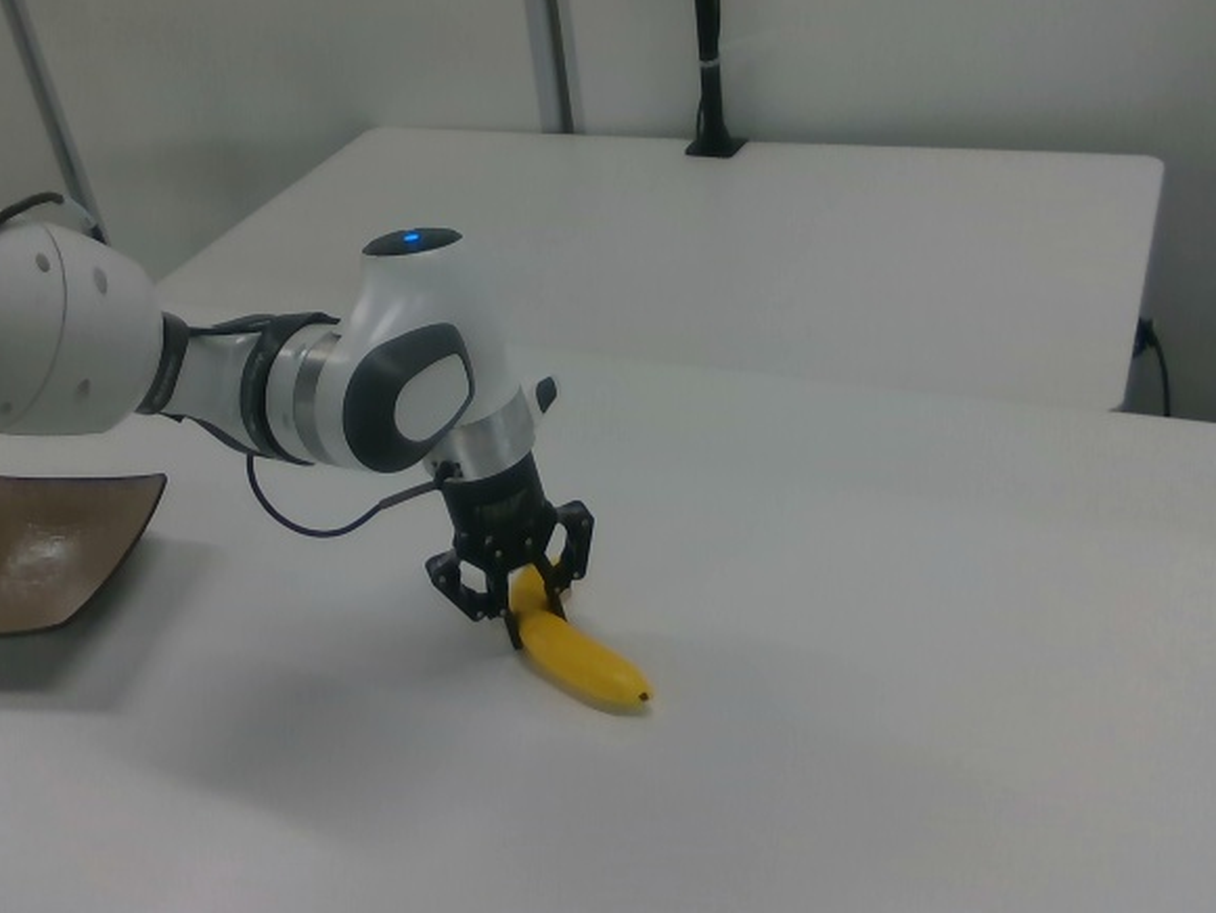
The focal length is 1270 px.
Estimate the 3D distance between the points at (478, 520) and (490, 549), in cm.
4.4
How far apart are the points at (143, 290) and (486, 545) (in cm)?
39.7
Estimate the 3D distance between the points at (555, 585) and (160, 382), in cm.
36.3
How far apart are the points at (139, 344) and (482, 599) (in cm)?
43.8
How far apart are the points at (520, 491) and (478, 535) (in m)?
0.05
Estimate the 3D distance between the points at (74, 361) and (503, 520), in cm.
39.6
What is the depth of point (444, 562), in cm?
97.8
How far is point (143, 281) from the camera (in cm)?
65.6
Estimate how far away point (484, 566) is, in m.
0.98
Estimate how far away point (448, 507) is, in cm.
95.3
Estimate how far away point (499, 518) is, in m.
0.94
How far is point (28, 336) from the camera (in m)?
0.59
